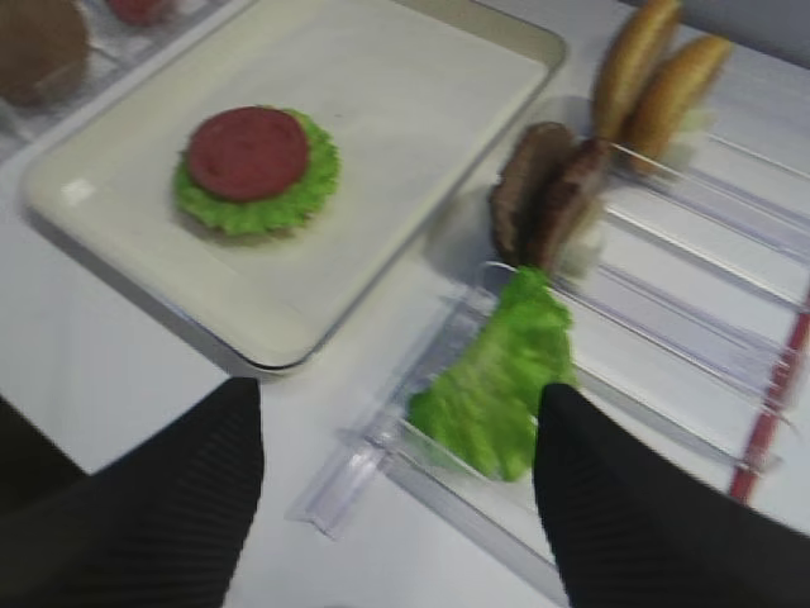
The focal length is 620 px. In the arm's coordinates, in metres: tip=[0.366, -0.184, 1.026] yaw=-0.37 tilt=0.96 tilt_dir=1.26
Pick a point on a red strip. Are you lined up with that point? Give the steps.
Red strip: at (782, 376)
Spot straight below the gripper: (440, 582)
Offset right in the image ≈ 0.201 m
Offset up in the image ≈ 0.109 m
Image right, in the arm's axes = (cos(yaw), sin(yaw)) = (cos(-0.37), sin(-0.37)) = (0.932, -0.362)
Image up, in the arm's axes = (-sin(yaw), cos(yaw)) = (0.362, 0.932)
Move = offset right · image right + offset up · image up = 0.201 · (0.932, -0.362) + 0.109 · (0.362, 0.932) = (0.227, 0.029) m
Goal = tip + move = (0.366, -0.184) + (0.227, 0.029) = (0.593, -0.155) m
Distance to move = √(0.227² + 0.029²) = 0.229 m
Lined up (within 0.02 m)? 0.229 ≥ 0.02, so no
